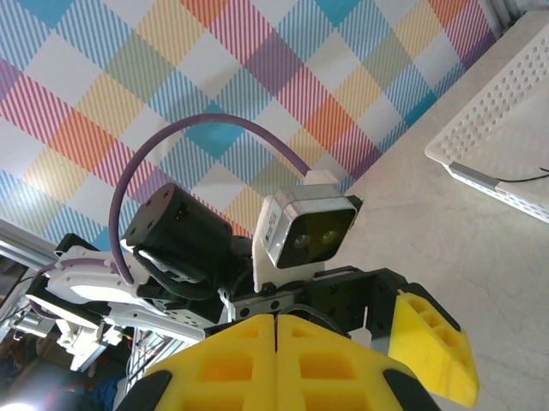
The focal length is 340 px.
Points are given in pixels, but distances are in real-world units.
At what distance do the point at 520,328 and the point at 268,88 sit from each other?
21.66 inches

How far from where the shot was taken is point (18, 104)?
22.42 inches

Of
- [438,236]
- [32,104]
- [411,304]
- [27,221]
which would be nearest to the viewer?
[411,304]

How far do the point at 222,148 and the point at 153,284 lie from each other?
41.3 centimetres

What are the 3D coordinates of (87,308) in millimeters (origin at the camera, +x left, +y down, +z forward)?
(234, 131, 428)

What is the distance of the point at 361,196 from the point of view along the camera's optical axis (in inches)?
27.85

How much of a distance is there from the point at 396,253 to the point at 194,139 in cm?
43.4

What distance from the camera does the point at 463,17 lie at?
0.707 metres

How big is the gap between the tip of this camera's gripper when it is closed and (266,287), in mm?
119

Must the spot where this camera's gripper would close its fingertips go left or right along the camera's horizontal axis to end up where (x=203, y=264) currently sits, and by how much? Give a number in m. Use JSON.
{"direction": "left", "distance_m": 0.050}

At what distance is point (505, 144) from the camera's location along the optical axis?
1.723 feet

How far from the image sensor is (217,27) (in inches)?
23.39

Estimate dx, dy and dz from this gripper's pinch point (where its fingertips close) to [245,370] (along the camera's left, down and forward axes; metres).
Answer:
(0.007, 0.000, -0.021)

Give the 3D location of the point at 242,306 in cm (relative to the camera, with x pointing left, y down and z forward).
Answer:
(1.6, 5.9, 19.7)

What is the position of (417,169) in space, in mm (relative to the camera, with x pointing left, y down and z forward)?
(-278, -70, 635)

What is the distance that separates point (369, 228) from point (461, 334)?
45.5cm

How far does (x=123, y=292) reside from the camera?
13.87 inches

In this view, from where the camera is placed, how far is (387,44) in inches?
27.10

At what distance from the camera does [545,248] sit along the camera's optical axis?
0.412 m

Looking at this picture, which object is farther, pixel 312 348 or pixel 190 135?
pixel 190 135

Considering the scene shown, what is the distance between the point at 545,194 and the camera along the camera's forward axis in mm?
442

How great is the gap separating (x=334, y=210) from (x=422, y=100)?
71.5cm

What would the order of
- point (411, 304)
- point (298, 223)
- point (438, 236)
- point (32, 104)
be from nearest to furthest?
point (298, 223)
point (411, 304)
point (438, 236)
point (32, 104)

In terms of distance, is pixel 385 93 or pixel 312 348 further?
pixel 385 93

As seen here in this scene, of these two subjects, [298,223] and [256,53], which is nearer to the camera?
[298,223]

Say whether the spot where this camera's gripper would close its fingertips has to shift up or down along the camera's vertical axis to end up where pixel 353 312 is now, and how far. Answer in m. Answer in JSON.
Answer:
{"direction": "down", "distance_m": 0.036}

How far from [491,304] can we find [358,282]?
306 millimetres
